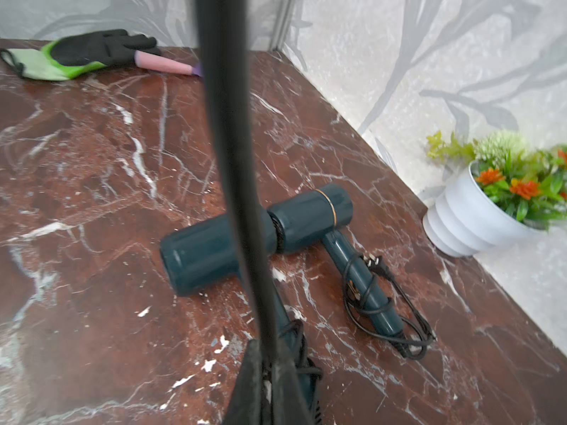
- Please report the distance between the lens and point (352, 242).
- Roughly 38.8 centimeters.
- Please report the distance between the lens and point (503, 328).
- Roughly 39.7 centimeters.
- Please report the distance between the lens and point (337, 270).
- Roughly 34.8 centimeters.
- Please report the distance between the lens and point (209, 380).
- Roughly 22.4 centimeters.
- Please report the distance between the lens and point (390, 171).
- Roughly 54.0 centimeters.
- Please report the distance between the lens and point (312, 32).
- Roughly 65.5 centimeters.
